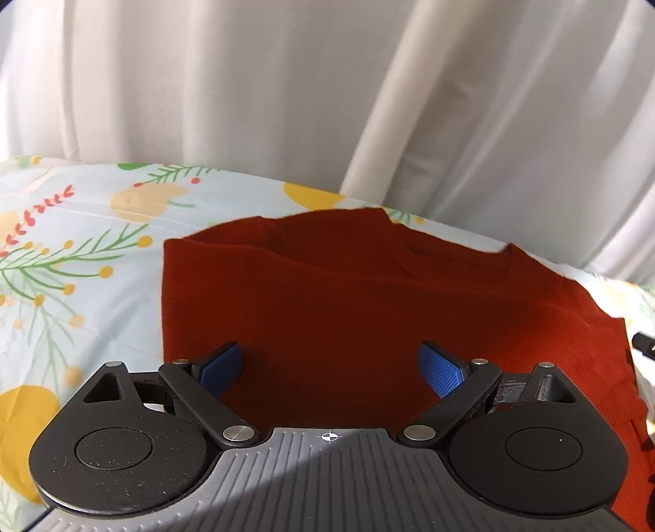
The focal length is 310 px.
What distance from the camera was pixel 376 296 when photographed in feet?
0.709

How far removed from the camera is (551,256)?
16.05 inches

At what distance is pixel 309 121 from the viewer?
0.926 feet

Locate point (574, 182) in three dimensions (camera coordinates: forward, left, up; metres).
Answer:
(0.311, -0.339, 0.124)

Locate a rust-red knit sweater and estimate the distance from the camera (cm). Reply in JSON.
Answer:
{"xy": [348, 303], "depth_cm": 20.6}

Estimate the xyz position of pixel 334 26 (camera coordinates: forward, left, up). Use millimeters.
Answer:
(213, -4, 225)

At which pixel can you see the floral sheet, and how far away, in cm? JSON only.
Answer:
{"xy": [74, 262], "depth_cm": 17.6}

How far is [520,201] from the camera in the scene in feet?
1.140

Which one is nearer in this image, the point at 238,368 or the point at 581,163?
the point at 238,368

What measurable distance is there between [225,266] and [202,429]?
14.6 cm

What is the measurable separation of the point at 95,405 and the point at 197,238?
0.537 feet

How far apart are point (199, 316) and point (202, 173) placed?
0.178 metres

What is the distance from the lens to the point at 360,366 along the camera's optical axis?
17.5 centimetres

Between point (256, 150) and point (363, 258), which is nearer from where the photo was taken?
point (363, 258)

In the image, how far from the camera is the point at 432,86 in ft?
0.758

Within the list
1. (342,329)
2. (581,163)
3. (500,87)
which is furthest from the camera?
(581,163)

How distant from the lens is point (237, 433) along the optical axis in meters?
0.061

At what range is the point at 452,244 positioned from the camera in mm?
281

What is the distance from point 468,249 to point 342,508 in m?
0.288
